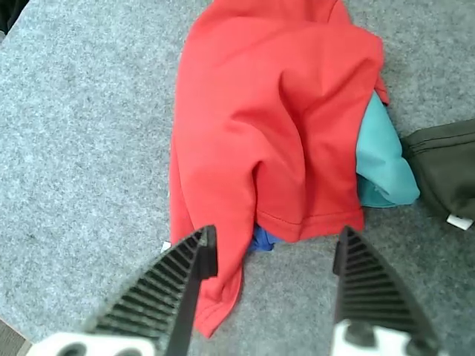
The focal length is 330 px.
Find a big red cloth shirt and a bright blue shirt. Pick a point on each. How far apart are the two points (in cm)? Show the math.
Big red cloth shirt: pixel (274, 110), depth ≈ 21.2 cm
Bright blue shirt: pixel (263, 239), depth ≈ 26.9 cm
Difference across the image ≈ 9.2 cm
Depth difference = 26.9 − 21.2 = 5.7 cm
Distance = √(difference across the image² + depth difference²) = √(9.2² + 5.7²) = 10.8 cm
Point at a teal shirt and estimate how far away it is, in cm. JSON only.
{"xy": [382, 163], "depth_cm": 22.8}
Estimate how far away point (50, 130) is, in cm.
33.8
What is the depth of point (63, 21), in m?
0.361
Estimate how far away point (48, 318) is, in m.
0.301
